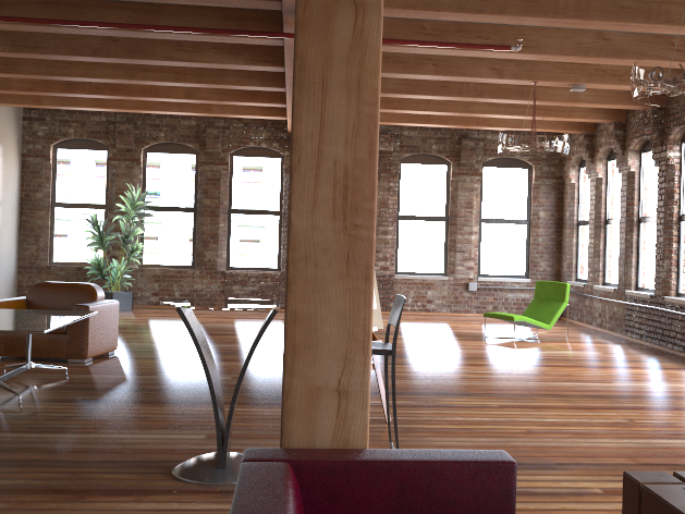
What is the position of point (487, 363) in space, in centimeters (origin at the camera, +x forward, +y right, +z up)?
(1033, 156, -114)

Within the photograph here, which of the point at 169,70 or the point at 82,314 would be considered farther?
the point at 169,70

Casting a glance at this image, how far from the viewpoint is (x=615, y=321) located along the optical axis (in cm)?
1403

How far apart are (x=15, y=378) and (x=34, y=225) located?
28.3ft

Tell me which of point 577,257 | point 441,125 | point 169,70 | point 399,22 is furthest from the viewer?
point 577,257

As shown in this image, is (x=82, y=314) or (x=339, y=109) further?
(x=82, y=314)

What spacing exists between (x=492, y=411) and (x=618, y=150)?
7.54 meters

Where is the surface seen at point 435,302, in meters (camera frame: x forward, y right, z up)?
(16.98, 1.64, -0.80)

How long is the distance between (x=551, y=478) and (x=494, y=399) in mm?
2672

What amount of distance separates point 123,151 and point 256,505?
14.7m

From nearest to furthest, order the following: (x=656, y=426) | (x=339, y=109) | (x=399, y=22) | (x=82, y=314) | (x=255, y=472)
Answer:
(x=255, y=472) < (x=339, y=109) < (x=656, y=426) < (x=82, y=314) < (x=399, y=22)

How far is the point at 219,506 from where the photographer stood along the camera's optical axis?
15.2 feet

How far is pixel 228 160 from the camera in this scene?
16.7 metres

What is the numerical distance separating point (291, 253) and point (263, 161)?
1390 centimetres

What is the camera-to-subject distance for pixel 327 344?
127 inches

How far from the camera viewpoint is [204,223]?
54.9 ft

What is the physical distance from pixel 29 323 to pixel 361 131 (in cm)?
498

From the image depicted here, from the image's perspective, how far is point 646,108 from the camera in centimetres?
1231

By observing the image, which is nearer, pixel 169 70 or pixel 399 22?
pixel 399 22

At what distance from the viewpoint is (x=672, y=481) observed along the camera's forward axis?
299cm

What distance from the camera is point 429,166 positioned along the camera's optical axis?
17.1 m

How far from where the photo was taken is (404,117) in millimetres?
14974

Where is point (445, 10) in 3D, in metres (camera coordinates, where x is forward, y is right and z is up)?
(7.62, 0.83, 1.97)
